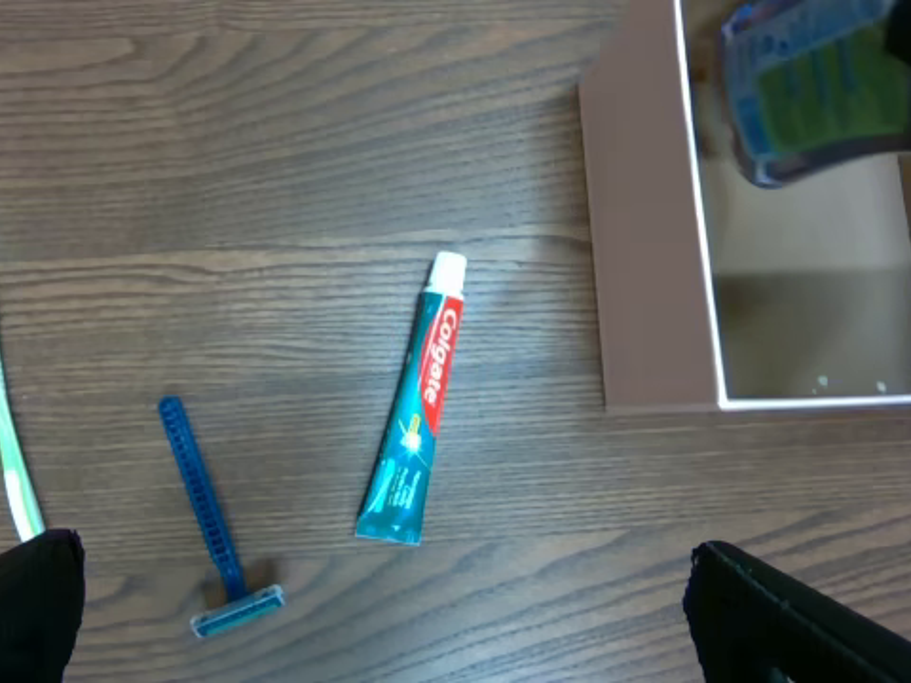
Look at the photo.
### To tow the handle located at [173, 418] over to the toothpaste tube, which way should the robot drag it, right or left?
right

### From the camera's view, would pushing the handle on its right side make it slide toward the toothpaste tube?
no

